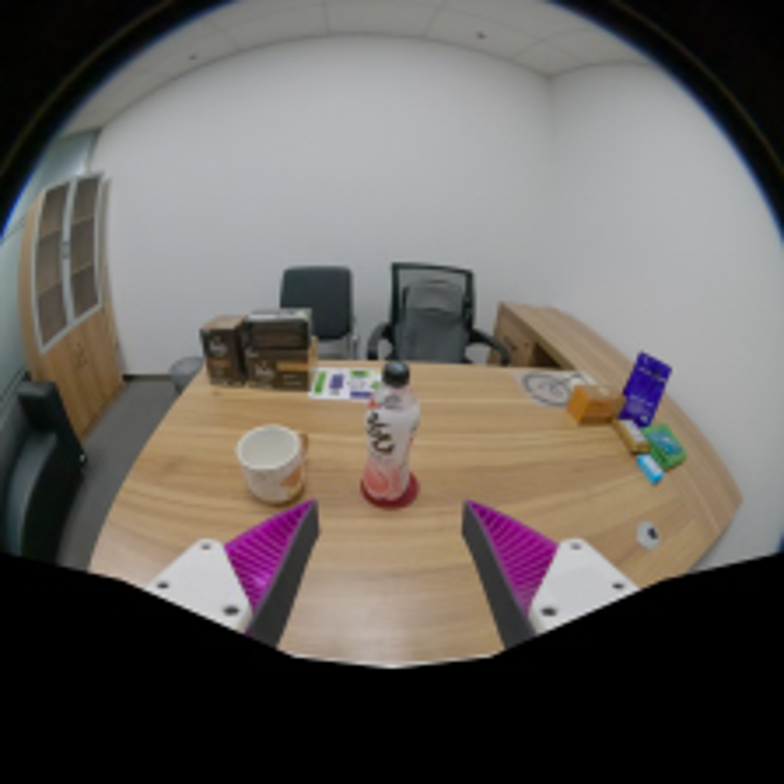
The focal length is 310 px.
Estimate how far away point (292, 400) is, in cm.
63.5
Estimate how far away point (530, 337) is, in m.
1.224
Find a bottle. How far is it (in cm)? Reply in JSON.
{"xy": [393, 411], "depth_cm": 34.3}
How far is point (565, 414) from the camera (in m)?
0.664
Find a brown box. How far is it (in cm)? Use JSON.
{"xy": [222, 337], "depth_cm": 58.8}
